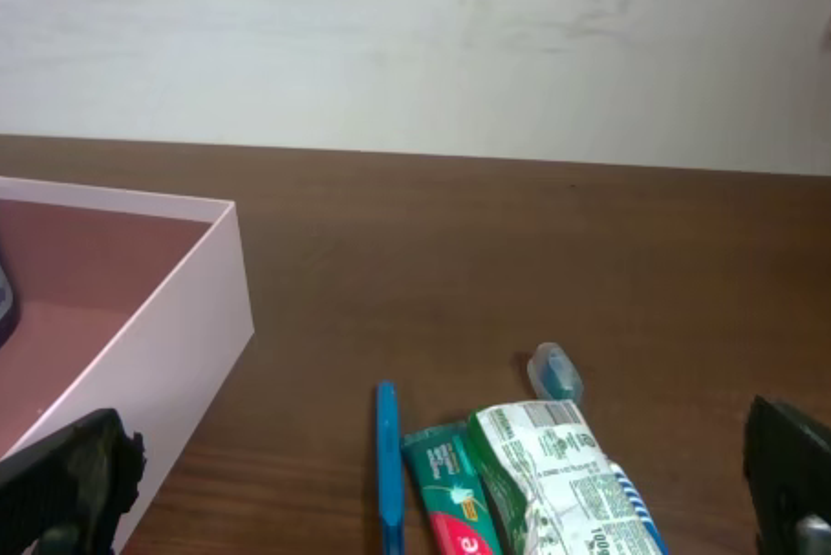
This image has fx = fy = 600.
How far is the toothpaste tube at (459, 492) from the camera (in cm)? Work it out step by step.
Physical size ≈ 2.6 cm
Edge pixels: (425, 503), (481, 486)
Apparent size = sqrt((481 - 425)^2 + (503 - 486)^2) = 59 px
Depth = focal length * physical size / apparent size = 600 * 2.6 / 59 = 26.4 cm
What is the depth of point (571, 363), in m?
0.36
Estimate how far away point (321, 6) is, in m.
0.56
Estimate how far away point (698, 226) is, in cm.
50.6
